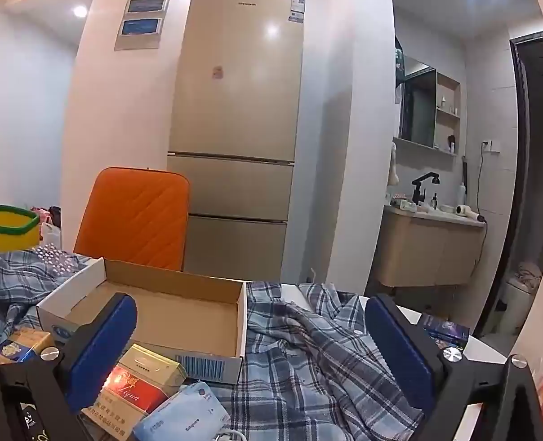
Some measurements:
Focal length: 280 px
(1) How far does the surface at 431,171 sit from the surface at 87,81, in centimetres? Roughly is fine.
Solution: 242 cm
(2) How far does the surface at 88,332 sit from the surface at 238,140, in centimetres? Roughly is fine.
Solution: 105 cm
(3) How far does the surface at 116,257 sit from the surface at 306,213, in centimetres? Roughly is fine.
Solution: 121 cm
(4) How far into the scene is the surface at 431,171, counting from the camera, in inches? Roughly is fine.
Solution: 67 in
